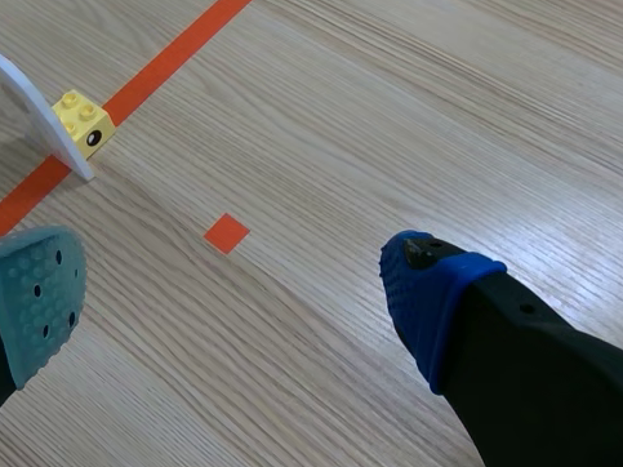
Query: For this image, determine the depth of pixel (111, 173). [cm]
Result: About 30.7 centimetres.
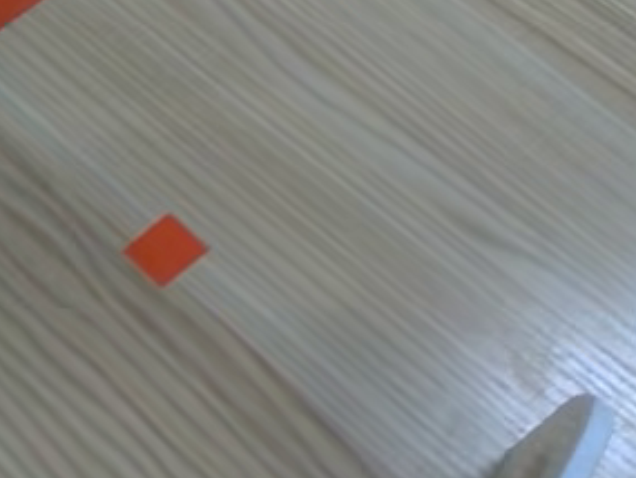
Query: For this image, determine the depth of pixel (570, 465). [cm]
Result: About 17.3 centimetres.
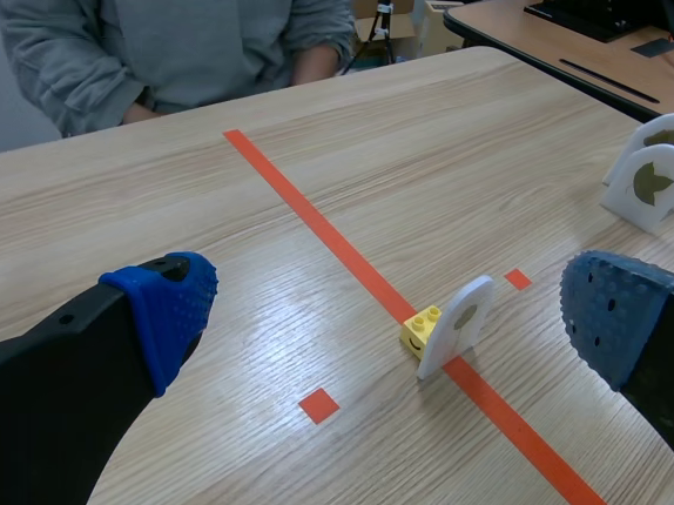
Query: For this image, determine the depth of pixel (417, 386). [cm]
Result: About 32.5 centimetres.
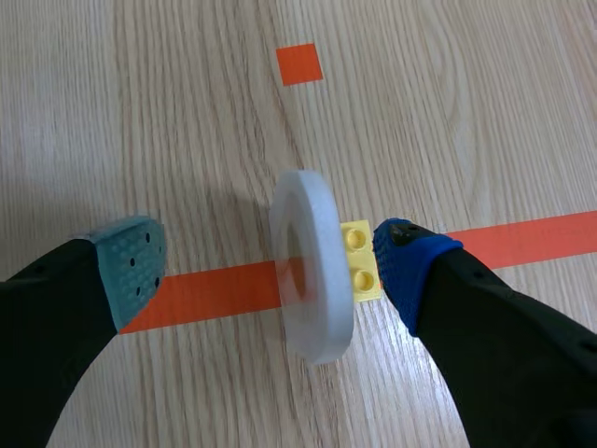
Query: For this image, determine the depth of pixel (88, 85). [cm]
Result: About 16.3 centimetres.
